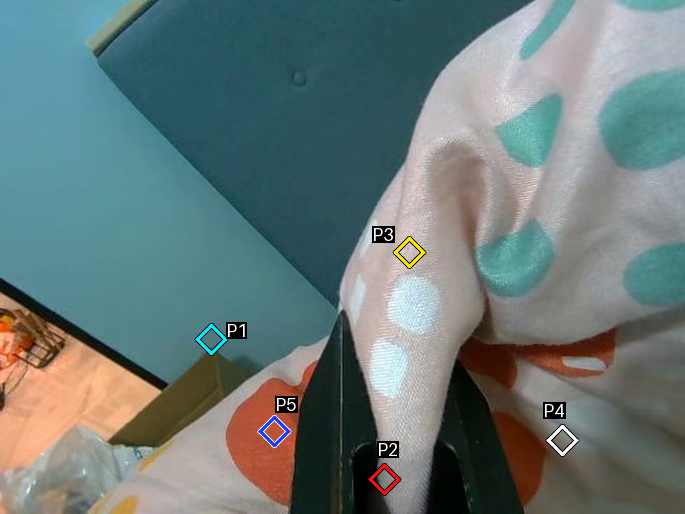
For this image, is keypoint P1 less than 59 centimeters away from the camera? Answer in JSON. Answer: {"estimate": false}
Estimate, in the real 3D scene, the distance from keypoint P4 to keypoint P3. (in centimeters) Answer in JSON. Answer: {"estimate_cm": 6.5}
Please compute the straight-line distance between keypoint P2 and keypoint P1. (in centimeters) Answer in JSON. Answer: {"estimate_cm": 95.4}
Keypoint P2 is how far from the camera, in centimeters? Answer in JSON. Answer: {"estimate_cm": 6.5}
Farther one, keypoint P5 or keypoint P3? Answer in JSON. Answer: {"estimate": "keypoint P5"}
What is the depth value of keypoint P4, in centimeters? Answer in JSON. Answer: {"estimate_cm": 9.9}
